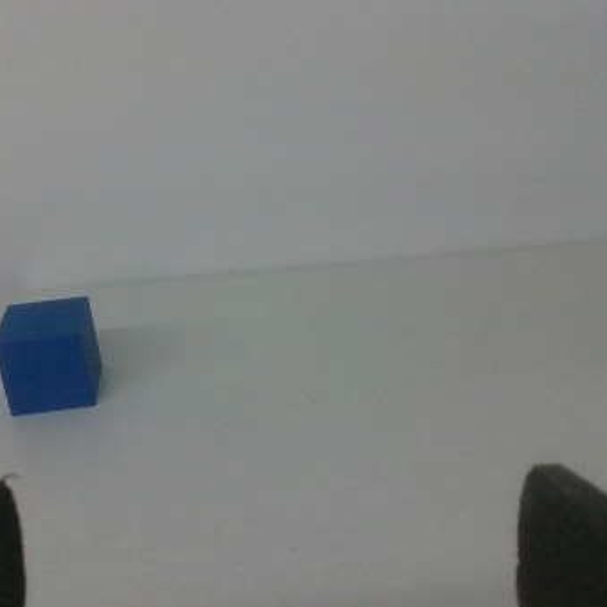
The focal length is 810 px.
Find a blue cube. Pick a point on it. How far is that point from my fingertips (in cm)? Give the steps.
Where the fingertips would meet: pixel (269, 537), depth ≈ 11.9 cm
Blue cube: pixel (45, 344), depth ≈ 46.4 cm
Forward = object depth - fingertip depth = 46.4 - 11.9 = 34.5 cm
Right of the fingertips ≈ -11.5 cm
Down from the fingertips ≈ -2.0 cm
Total distance = √(forward² + right² + down²) = √(34.5² + (-11.5)² + (-2.0)²) = 36.4 cm
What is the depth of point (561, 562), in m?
0.105
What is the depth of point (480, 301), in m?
0.560
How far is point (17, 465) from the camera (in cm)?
44.6
